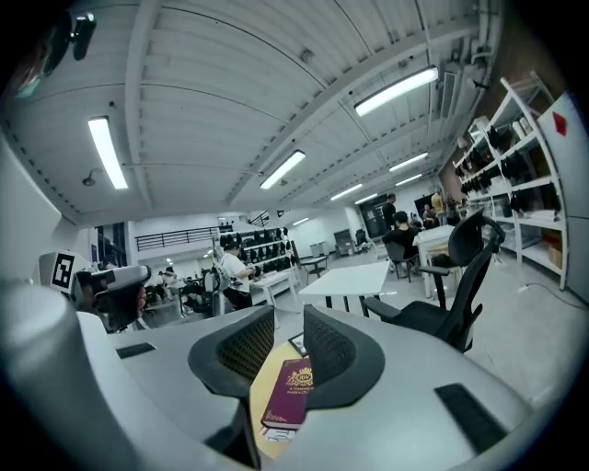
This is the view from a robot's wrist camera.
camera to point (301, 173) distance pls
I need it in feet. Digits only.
11.0
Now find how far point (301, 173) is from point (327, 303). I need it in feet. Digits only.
10.3
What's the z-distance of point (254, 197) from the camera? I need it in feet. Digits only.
13.2
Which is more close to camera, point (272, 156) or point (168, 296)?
point (272, 156)
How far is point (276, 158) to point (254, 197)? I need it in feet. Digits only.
5.7
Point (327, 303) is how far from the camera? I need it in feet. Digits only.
3.9
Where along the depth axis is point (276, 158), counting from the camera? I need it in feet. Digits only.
8.2
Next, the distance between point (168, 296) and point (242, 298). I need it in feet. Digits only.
8.8
